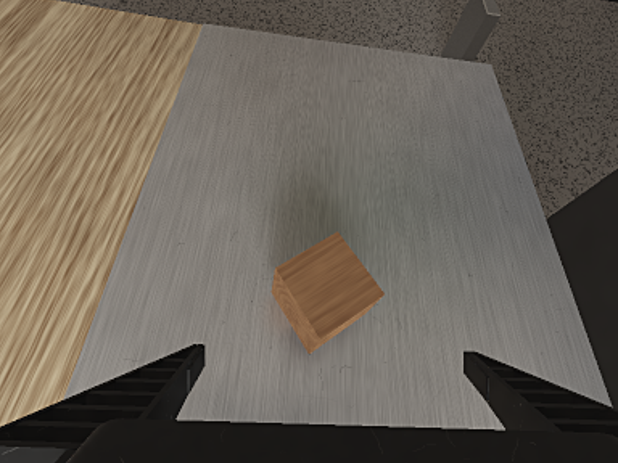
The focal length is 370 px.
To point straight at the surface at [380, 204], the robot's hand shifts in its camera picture up.
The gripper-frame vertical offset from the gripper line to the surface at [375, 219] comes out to 3.0 centimeters up.
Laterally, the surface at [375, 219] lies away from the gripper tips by 5.2 centimeters to the right.
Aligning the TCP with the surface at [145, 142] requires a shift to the left.
